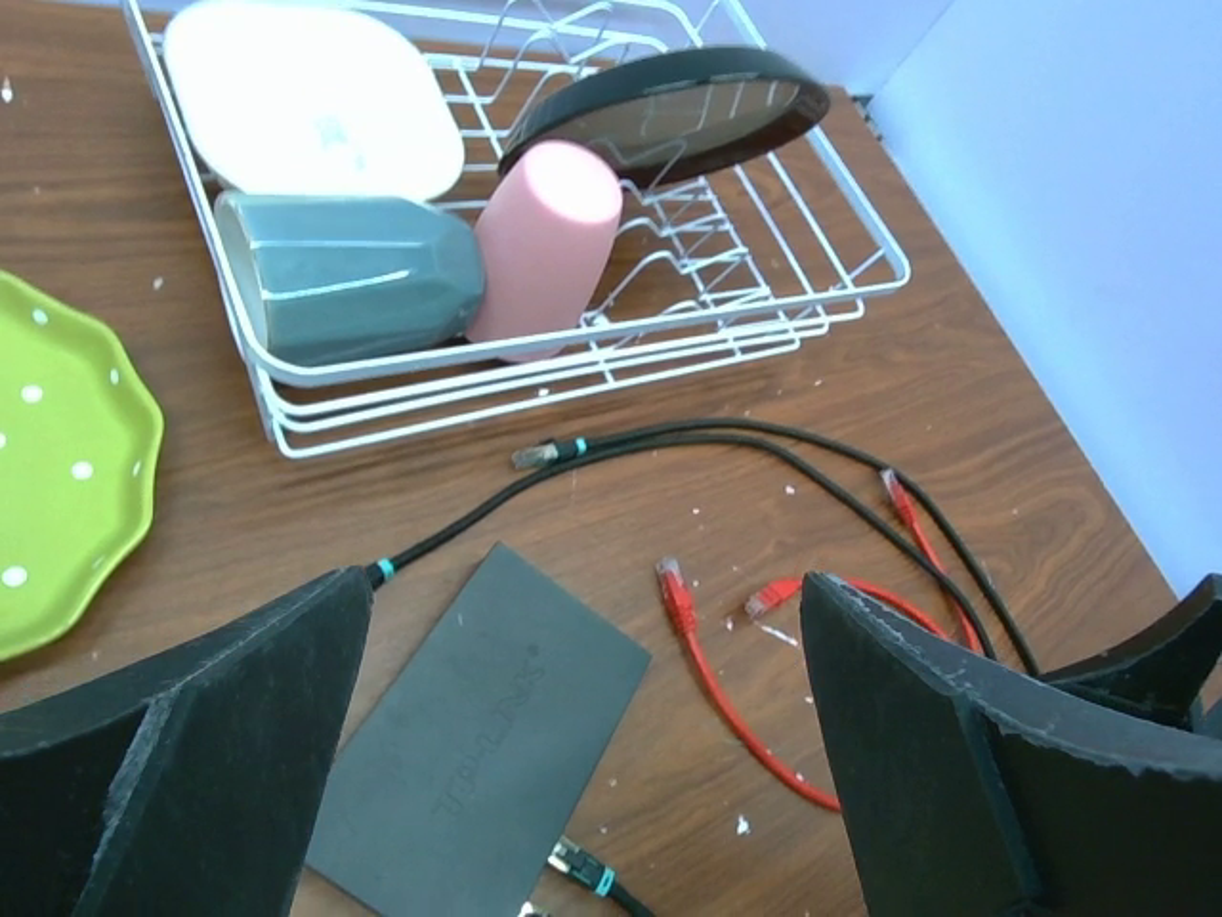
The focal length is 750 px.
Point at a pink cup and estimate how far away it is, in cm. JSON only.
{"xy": [545, 230], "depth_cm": 35.6}
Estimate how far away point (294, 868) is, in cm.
11.4
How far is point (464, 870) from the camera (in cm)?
30.1
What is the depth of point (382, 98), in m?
0.437
